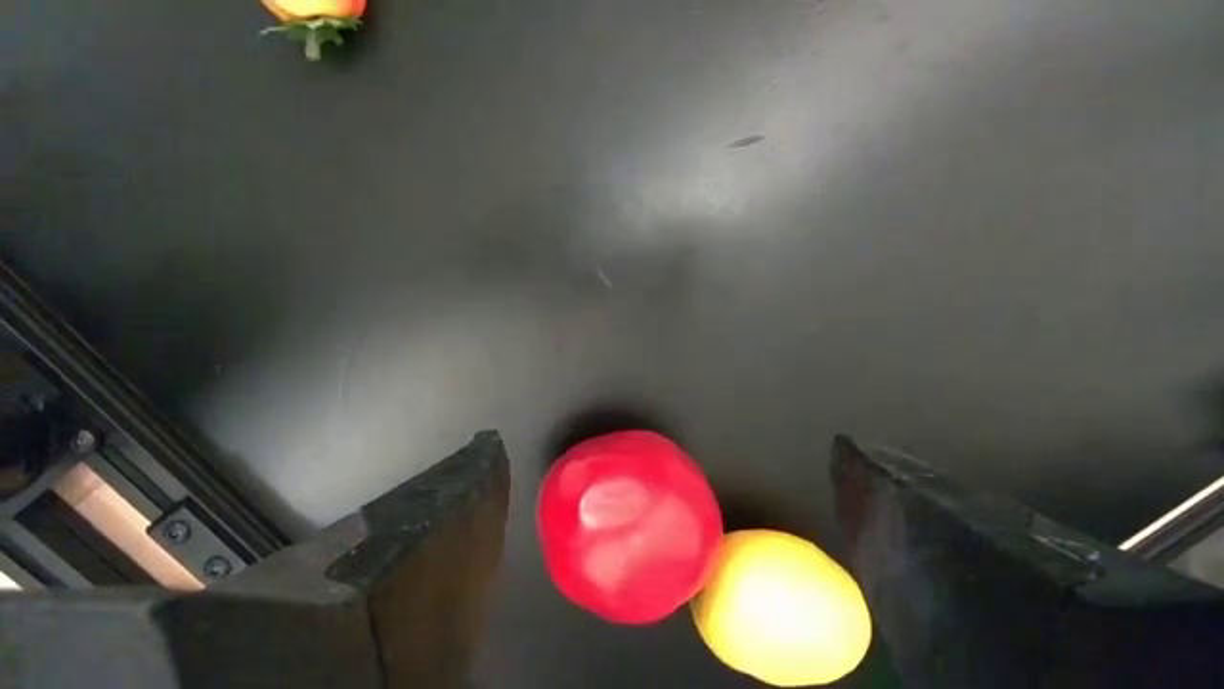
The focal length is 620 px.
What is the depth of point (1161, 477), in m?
0.293
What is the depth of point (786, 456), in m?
0.274
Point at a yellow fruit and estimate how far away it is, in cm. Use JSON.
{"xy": [779, 605], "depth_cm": 23.4}
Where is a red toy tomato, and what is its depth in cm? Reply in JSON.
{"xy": [626, 508], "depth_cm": 21.3}
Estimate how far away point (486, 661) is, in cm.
28.8
